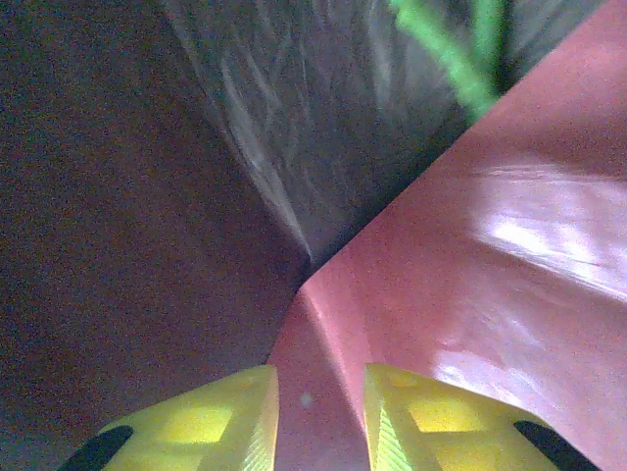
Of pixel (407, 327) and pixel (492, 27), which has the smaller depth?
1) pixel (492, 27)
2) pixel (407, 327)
1)
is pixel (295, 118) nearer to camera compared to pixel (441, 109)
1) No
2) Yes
1)
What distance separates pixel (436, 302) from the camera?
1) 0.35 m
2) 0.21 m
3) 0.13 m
3)
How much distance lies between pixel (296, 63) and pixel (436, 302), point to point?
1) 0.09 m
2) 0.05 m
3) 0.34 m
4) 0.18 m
1)
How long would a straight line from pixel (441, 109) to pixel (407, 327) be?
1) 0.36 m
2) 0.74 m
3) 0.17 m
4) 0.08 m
4)
